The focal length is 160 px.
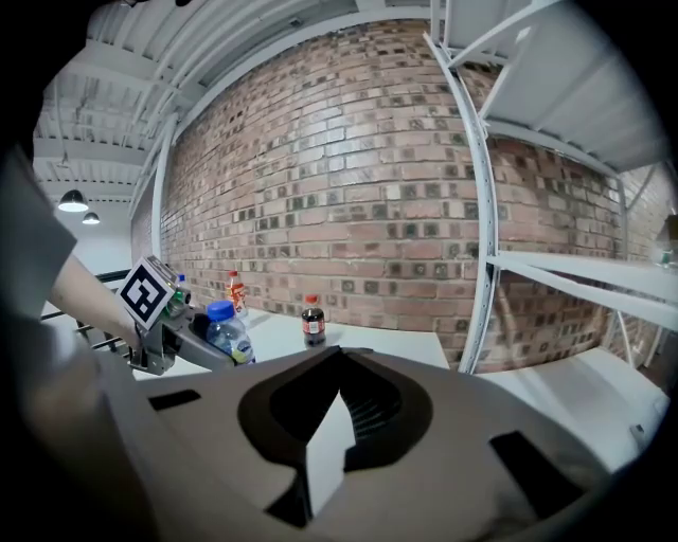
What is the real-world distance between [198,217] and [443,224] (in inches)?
52.32

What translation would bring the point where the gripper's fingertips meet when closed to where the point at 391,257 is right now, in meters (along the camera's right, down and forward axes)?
(0.172, -0.079, 0.380)

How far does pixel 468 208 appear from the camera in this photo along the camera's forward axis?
38.8cm

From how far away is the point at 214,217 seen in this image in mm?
768

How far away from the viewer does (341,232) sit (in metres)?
0.530

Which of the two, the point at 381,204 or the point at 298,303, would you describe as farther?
the point at 298,303

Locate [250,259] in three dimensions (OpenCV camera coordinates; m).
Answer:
(-0.414, -0.028, 0.692)

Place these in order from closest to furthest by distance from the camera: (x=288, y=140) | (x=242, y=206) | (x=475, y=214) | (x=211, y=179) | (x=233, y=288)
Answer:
1. (x=475, y=214)
2. (x=233, y=288)
3. (x=288, y=140)
4. (x=242, y=206)
5. (x=211, y=179)

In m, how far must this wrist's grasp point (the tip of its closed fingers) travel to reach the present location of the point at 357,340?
0.409

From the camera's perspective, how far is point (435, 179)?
1.342 feet

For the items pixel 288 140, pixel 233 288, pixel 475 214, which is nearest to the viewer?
pixel 475 214

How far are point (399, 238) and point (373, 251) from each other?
92 mm

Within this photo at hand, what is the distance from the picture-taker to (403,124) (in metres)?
0.410

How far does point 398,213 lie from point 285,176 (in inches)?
18.17

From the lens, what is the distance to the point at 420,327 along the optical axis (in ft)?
1.573

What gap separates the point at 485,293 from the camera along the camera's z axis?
1.140 ft

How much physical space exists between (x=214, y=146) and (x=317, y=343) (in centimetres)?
128.4

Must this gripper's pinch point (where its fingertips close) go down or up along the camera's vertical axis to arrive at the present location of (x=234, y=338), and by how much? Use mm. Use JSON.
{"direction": "down", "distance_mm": 57}

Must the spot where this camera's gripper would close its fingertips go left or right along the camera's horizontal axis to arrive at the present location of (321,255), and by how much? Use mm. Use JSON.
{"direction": "left", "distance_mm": 55}

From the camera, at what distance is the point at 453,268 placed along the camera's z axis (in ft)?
1.398

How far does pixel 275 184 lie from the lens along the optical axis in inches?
23.51

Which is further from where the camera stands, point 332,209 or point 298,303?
point 298,303

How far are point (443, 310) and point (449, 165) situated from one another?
0.459 m

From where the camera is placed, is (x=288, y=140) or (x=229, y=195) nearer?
(x=288, y=140)

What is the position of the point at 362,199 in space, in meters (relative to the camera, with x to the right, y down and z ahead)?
(0.078, -0.216, 0.493)

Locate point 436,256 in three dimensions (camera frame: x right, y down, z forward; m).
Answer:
(0.298, -0.028, 0.440)

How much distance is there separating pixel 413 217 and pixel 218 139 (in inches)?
48.41
